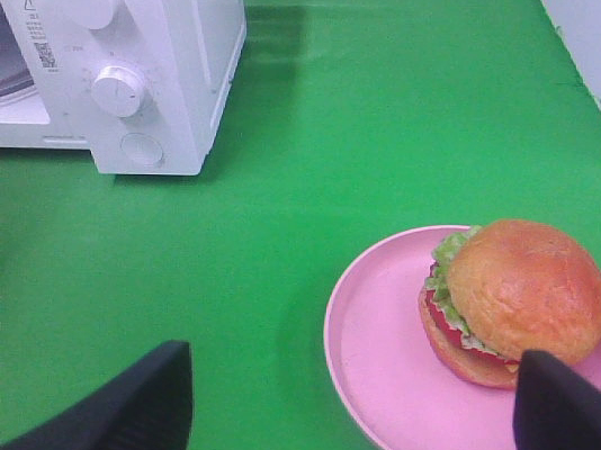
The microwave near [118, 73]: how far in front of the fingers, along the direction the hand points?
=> About 35.7 cm along the axis.
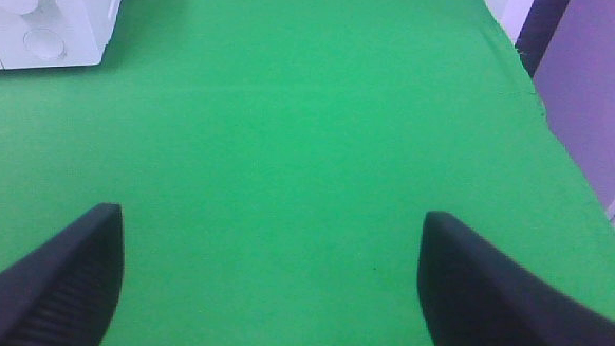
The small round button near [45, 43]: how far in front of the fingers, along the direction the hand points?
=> About 38.9 cm along the axis.
